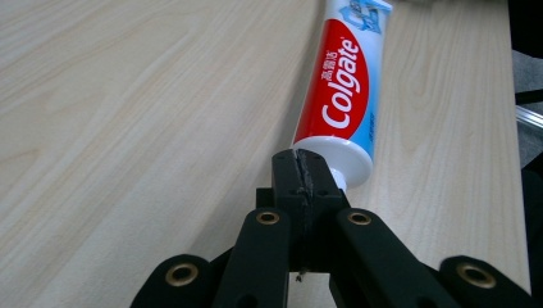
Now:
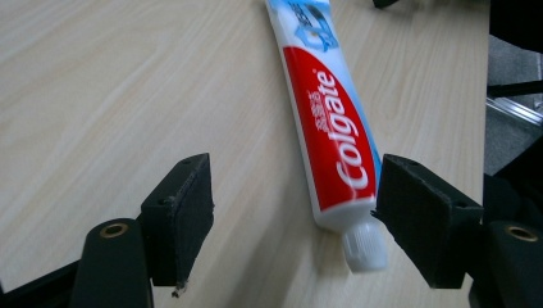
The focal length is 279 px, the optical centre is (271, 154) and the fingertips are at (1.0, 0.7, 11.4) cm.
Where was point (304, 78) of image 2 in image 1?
[329, 42]
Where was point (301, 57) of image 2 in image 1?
[336, 26]
